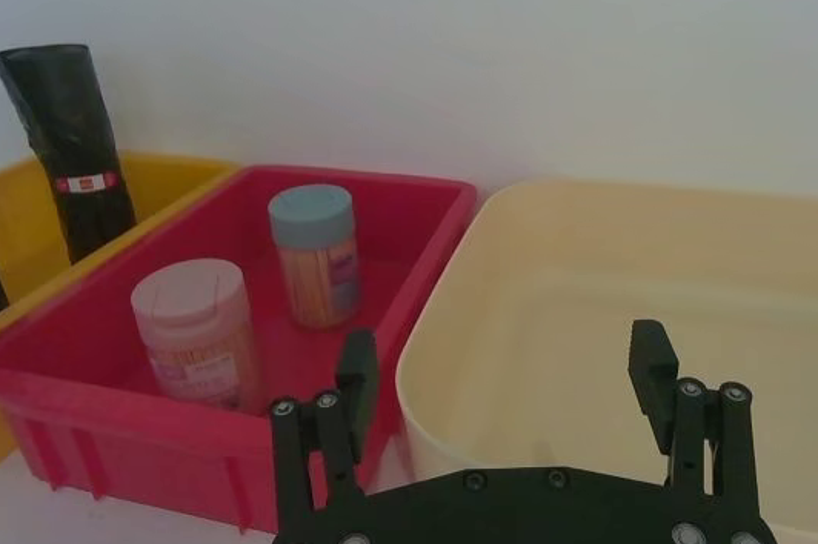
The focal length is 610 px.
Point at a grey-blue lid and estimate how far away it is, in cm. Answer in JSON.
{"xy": [312, 217], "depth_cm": 33.5}
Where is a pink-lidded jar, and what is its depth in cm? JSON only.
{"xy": [189, 303], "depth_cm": 26.5}
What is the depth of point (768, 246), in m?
0.38
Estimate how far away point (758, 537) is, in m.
0.10
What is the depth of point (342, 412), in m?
0.14
